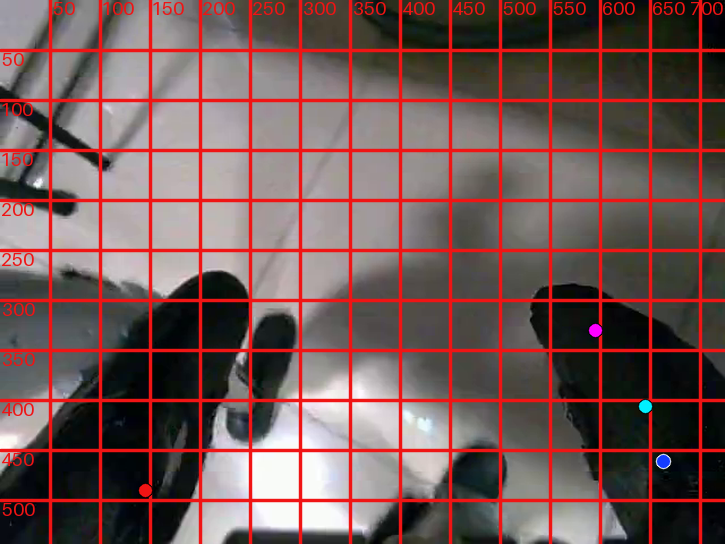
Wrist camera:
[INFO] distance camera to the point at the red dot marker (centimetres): 6.2
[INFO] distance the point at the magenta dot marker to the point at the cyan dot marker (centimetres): 1.6
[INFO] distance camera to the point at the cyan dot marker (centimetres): 6.6
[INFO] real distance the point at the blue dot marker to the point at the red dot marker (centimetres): 7.2
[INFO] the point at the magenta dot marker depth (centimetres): 7.9
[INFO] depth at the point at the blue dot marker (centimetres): 6.2
